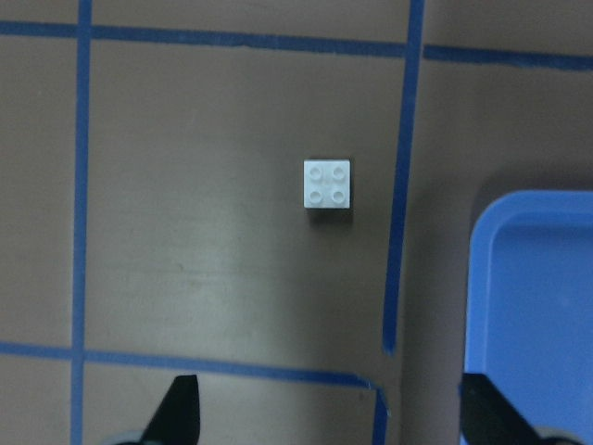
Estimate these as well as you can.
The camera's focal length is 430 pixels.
<question>How far should the end effector advance along its axis to be level with the blue tray at (530, 286)? Answer in a sentence.</question>
<answer>The forward offset of the blue tray at (530, 286) from the gripper's fingertips along the gripper's pointing direction is 157 mm.</answer>
<question>Based on this wrist cam shot, is the blue tray at (530, 286) left of where the TCP is now? Reply YES or NO.</question>
<answer>NO</answer>
